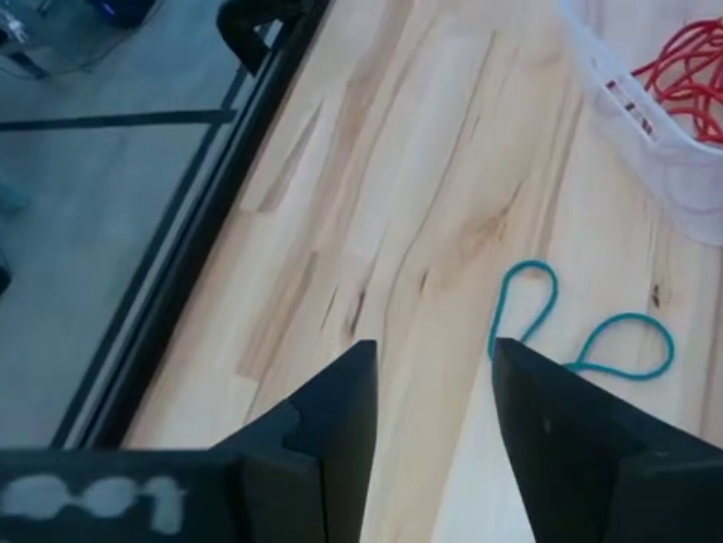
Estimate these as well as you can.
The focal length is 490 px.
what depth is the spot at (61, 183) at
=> 2.566 meters
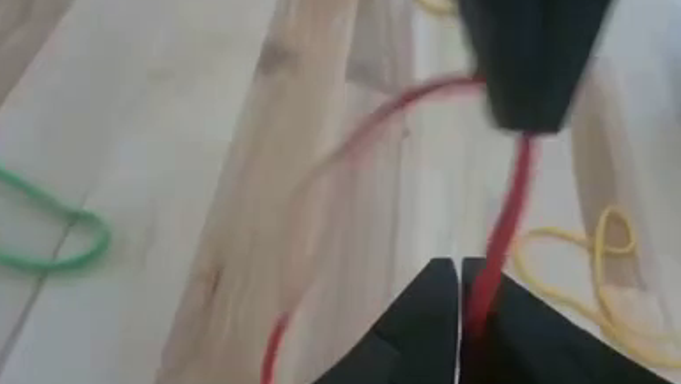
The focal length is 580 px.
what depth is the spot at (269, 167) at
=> 0.255 meters
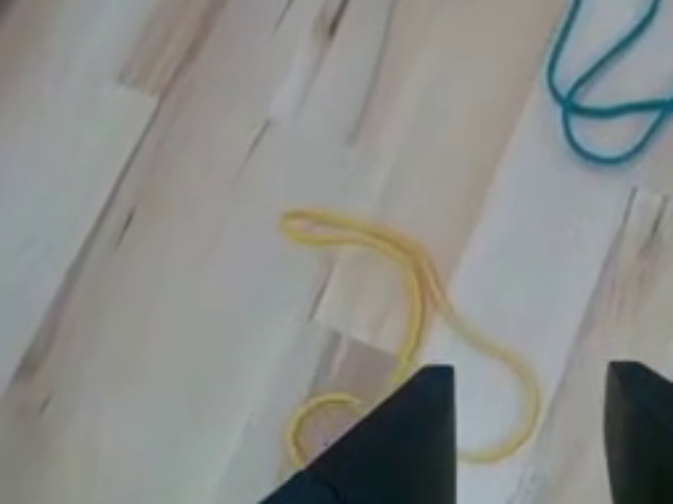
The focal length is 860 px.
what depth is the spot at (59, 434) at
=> 0.302 meters
